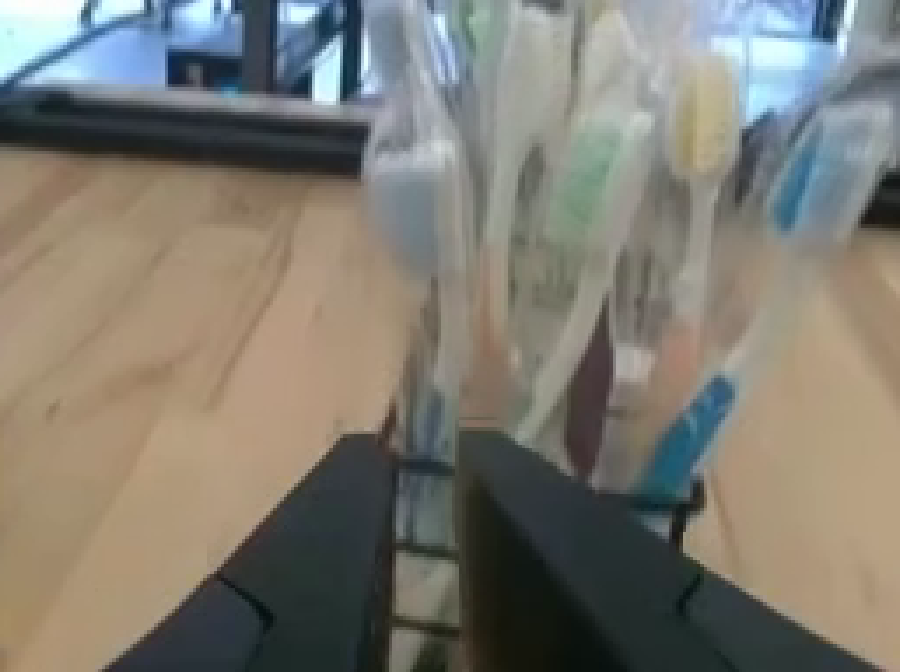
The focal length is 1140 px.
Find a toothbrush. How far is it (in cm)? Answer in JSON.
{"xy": [845, 155], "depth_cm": 21.3}
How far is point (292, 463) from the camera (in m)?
0.44
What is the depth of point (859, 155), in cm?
21.3
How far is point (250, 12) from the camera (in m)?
2.05
